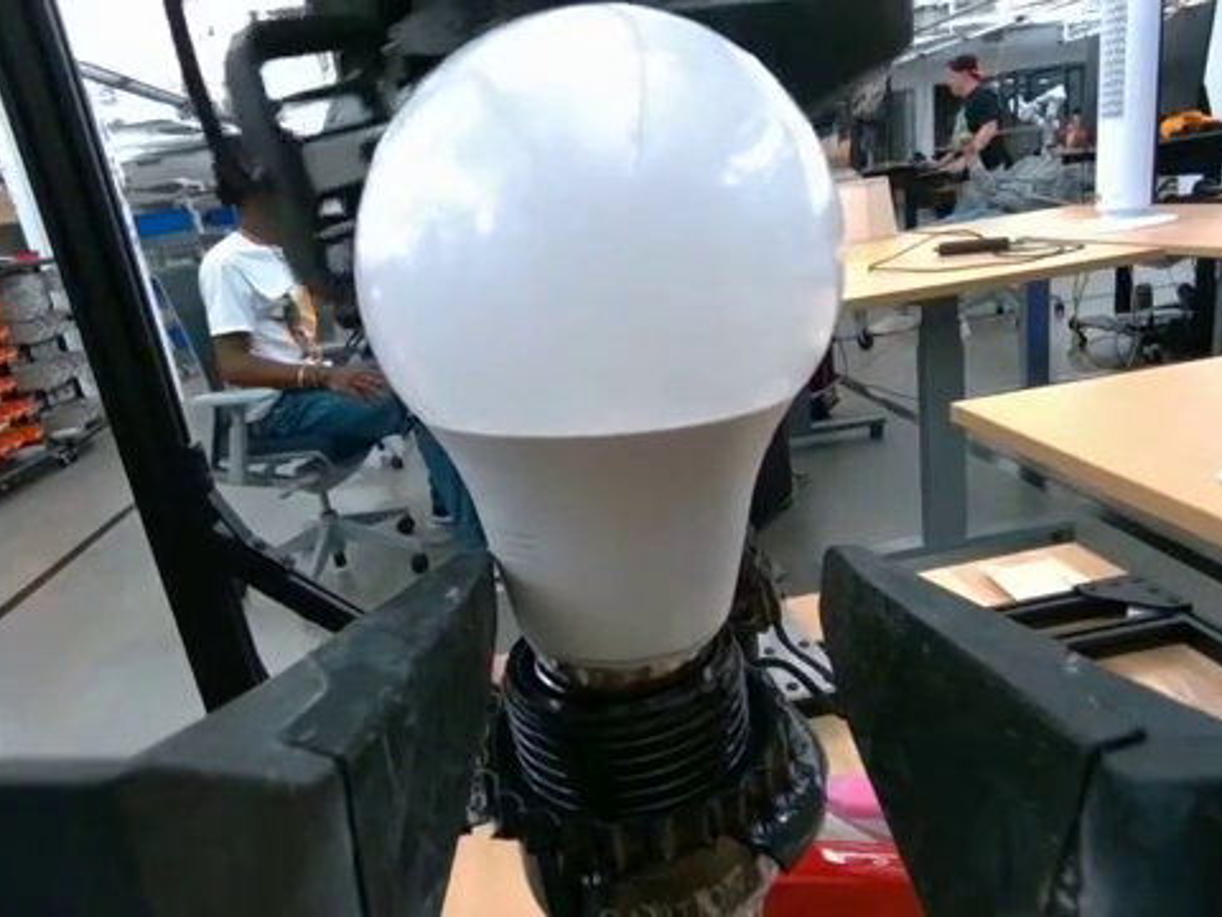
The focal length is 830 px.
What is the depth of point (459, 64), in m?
0.089
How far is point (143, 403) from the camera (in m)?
0.500
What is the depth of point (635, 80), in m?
0.085
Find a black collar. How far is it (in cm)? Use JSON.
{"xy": [630, 747], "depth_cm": 10.8}
